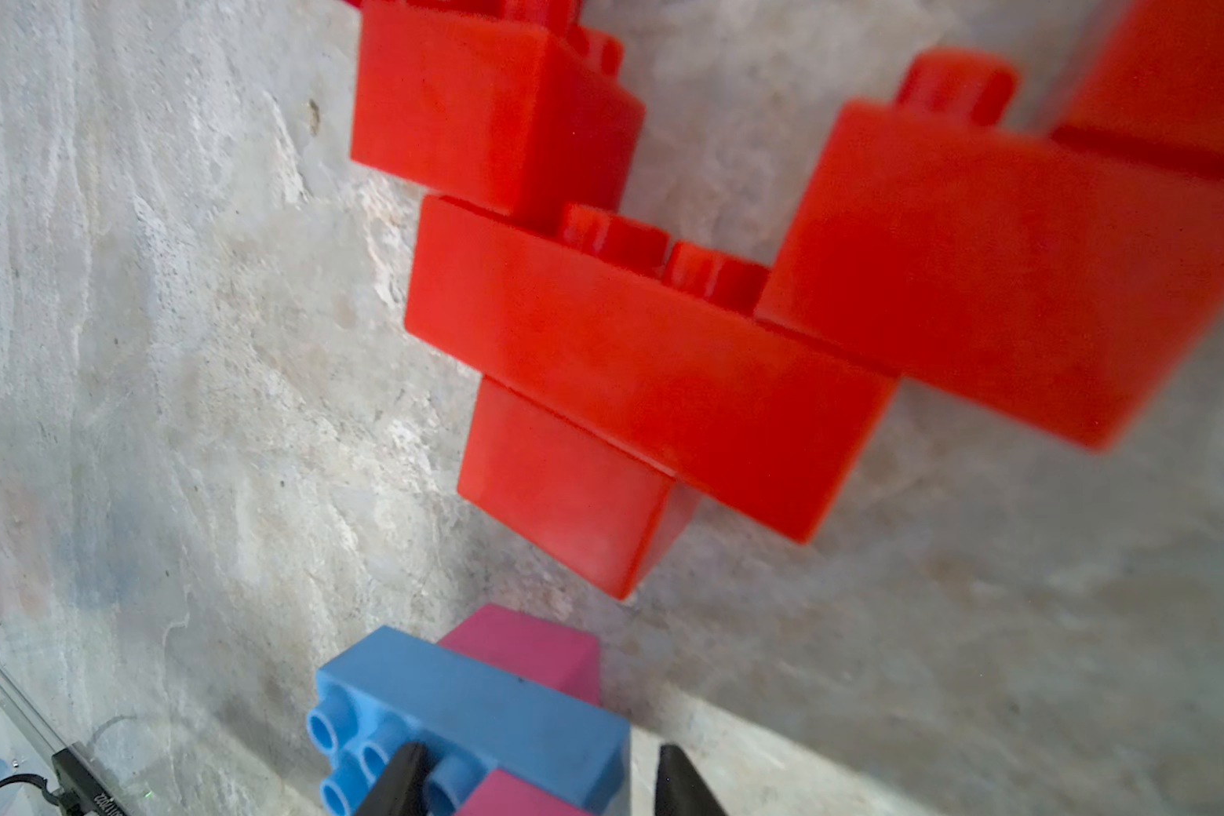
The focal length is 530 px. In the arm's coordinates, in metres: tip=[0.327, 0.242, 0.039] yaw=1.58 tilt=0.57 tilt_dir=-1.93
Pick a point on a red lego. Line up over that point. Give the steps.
Red lego: pixel (497, 112)
Going straight down, the gripper lands at: (618, 687)
Offset right in the picture: about -0.005 m
Offset up in the picture: about 0.097 m
Picture right, in the arm's axes = (cos(yaw), sin(yaw)) = (cos(1.58), sin(1.58)) = (-0.009, 1.000)
Picture up, in the arm's axes = (-sin(yaw), cos(yaw)) = (-1.000, -0.009)
Move = offset right * picture right + offset up * picture up = -0.005 * (-0.009, 1.000) + 0.097 * (-1.000, -0.009) = (-0.097, -0.006) m
Target = tip + move = (0.327, 0.242) + (-0.097, -0.006) = (0.230, 0.236) m
Length of the move = sqrt((-0.097)^2 + (-0.006)^2) = 0.097 m
Already lined up (within 0.02 m)? 0.097 >= 0.02, so no
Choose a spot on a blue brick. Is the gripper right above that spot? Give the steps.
Blue brick: pixel (397, 691)
Going straight down, the gripper lands at: (618, 687)
Offset right in the picture: about -0.030 m
Offset up in the picture: about 0.009 m
Picture right, in the arm's axes = (cos(yaw), sin(yaw)) = (cos(1.58), sin(1.58)) = (-0.009, 1.000)
Picture up, in the arm's axes = (-sin(yaw), cos(yaw)) = (-1.000, -0.009)
Move = offset right * picture right + offset up * picture up = -0.030 * (-0.009, 1.000) + 0.009 * (-1.000, -0.009) = (-0.009, -0.030) m
Target = tip + move = (0.327, 0.242) + (-0.009, -0.030) = (0.318, 0.212) m
Length of the move = sqrt((-0.009)^2 + (-0.030)^2) = 0.031 m
Lined up (within 0.02 m)? 0.031 >= 0.02, so no
